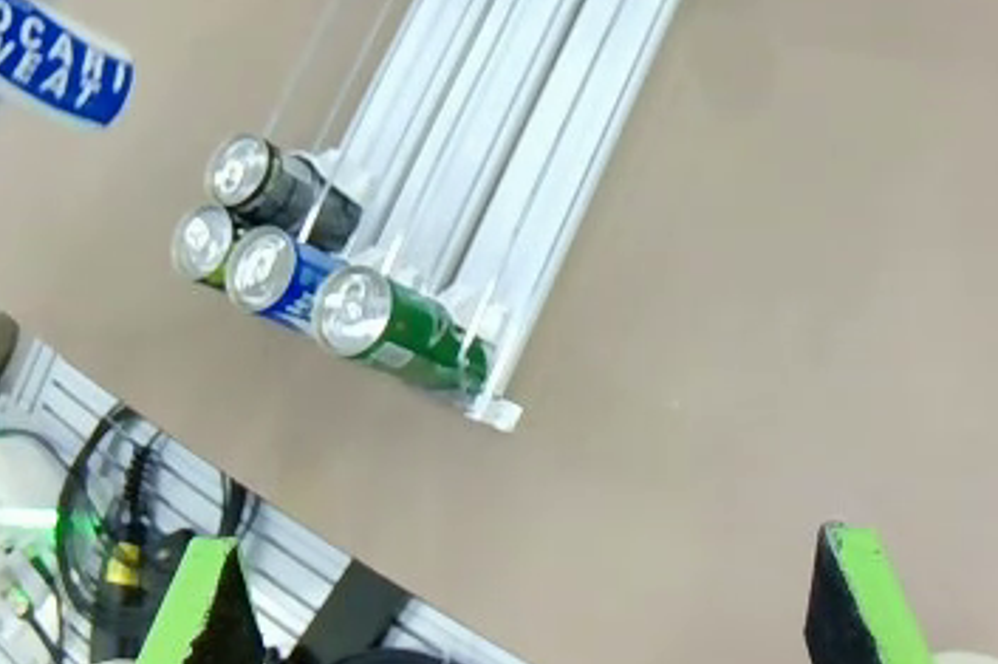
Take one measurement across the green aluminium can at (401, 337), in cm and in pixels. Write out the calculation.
Physical size ≈ 4.5 cm
Opposite edges: (389, 368), (418, 294)
Apparent size = √((418 - 389)² + (368 - 294)²) = 79 px
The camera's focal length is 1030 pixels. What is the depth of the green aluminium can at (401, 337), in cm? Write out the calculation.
Distance = focal length · physical size / apparent size = 1030 · 4.5 / 79 = 58.7 cm
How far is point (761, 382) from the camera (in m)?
0.60
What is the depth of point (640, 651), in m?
0.57
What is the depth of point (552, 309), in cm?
66.5
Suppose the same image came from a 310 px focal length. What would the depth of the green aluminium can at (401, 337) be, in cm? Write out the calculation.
Distance = focal length · physical size / apparent size = 310 · 4.5 / 79 = 17.7 cm
